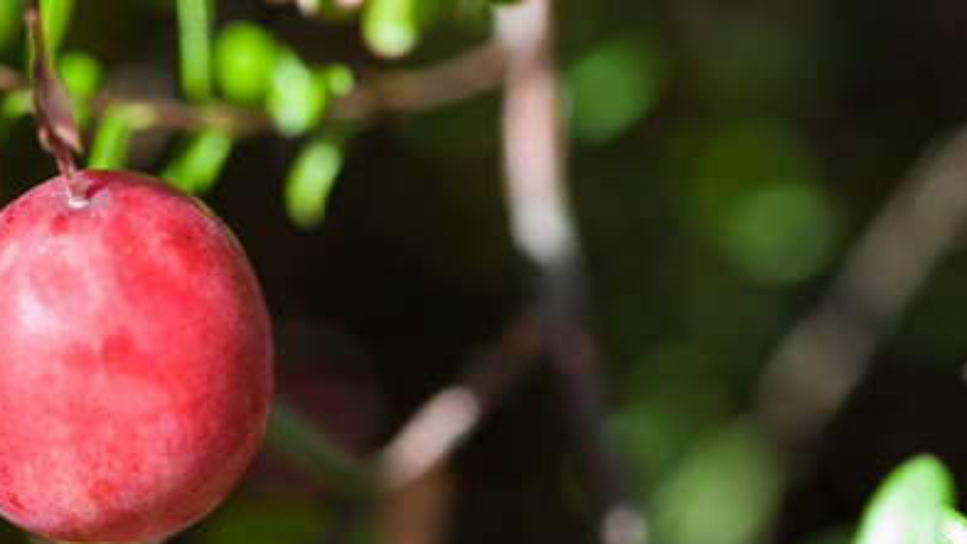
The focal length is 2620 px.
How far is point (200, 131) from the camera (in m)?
0.127
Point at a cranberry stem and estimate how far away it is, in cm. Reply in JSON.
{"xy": [52, 109], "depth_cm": 11.0}
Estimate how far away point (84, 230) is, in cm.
10.2
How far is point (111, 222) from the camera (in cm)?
10.2
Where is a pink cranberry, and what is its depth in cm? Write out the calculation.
Pixel: (104, 360)
Endpoints: (104, 173), (104, 542)
Apparent size = 542 - 173 = 369 px
Real size ≈ 1.4 cm
Distance = focal length × real size / apparent size = 2620 × 1.4 / 369 = 9.9 cm
